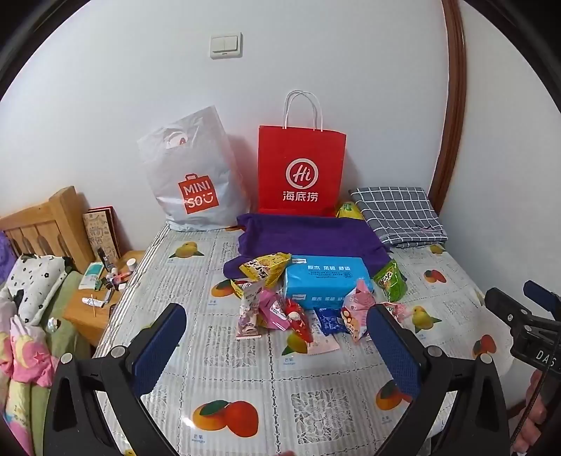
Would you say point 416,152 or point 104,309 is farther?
point 416,152

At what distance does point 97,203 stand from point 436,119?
4.356 ft

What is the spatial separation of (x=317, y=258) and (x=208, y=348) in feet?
0.807

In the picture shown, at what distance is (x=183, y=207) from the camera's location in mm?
517

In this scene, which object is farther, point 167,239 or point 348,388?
point 167,239

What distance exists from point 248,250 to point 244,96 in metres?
0.425

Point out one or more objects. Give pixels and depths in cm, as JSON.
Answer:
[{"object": "red Haidilao paper bag", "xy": [302, 172], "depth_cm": 53.2}, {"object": "table", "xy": [245, 382], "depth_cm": 24.8}, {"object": "white Miniso plastic bag", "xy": [193, 175], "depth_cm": 47.6}, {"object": "yellow packet", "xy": [265, 267], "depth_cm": 36.5}, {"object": "blue tissue pack", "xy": [328, 282], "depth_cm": 34.4}, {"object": "purple cloth", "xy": [309, 235], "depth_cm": 56.6}]

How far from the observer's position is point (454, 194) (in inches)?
23.57

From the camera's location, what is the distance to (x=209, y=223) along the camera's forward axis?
0.561 metres

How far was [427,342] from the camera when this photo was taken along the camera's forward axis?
28.9 centimetres

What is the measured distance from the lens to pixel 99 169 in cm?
55.1

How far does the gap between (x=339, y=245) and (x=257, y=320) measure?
31.5cm

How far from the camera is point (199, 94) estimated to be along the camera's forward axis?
47.3 cm

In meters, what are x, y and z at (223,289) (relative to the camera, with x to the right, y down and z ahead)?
(-0.101, 0.087, 0.396)

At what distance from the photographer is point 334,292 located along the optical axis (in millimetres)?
346

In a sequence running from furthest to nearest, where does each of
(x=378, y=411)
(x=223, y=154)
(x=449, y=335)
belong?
1. (x=223, y=154)
2. (x=449, y=335)
3. (x=378, y=411)

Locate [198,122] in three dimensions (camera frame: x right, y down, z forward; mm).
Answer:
(-166, -257, 387)

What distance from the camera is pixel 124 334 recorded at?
10.99 inches
